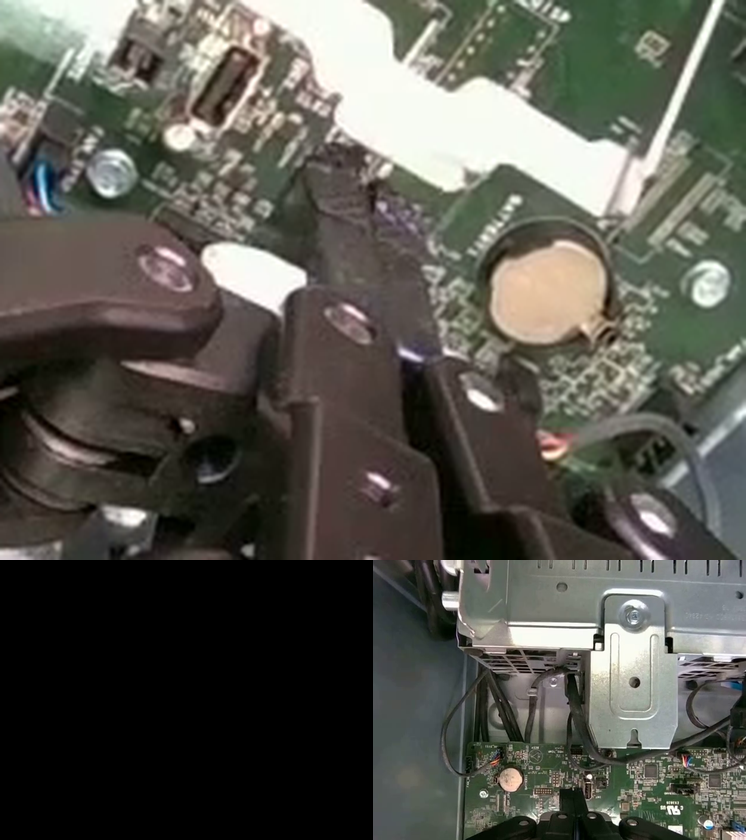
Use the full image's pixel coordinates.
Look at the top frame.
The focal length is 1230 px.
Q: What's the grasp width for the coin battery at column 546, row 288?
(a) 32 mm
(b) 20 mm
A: b
